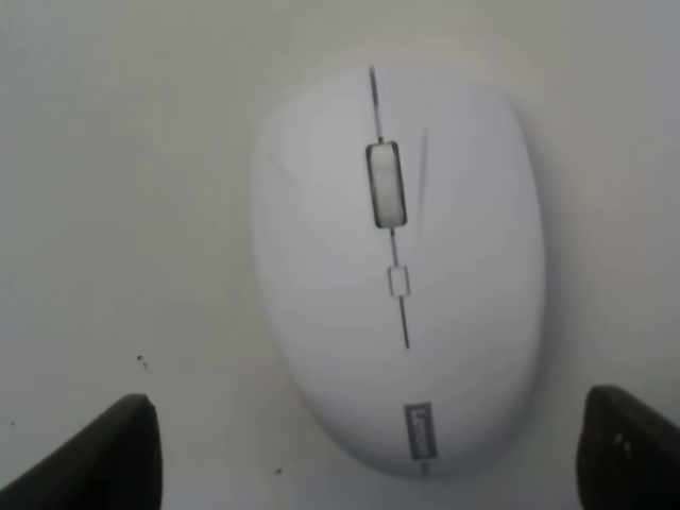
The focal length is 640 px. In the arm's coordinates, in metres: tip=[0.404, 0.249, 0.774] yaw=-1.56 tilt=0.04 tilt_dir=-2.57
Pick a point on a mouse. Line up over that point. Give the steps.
Mouse: at (397, 228)
Going straight down, the gripper lands at: (361, 388)
Error right in the picture ≈ 0.007 m
Error up in the picture ≈ 0.033 m
Picture right, in the arm's axes = (cos(yaw), sin(yaw)) = (cos(-1.56), sin(-1.56)) = (0.011, -1.000)
Picture up, in the arm's axes = (-sin(yaw), cos(yaw)) = (1.000, 0.011)
Move = error right × picture right + error up × picture up = 0.007 × (0.011, -1.000) + 0.033 × (1.000, 0.011) = (0.033, -0.007) m
Goal = tip + move = (0.404, 0.249) + (0.033, -0.007) = (0.437, 0.242) m
Distance to move = √(0.033² + (-0.007)²) = 0.034 m
Lined up already (within 0.02 m)? 0.034 ≥ 0.02, so no
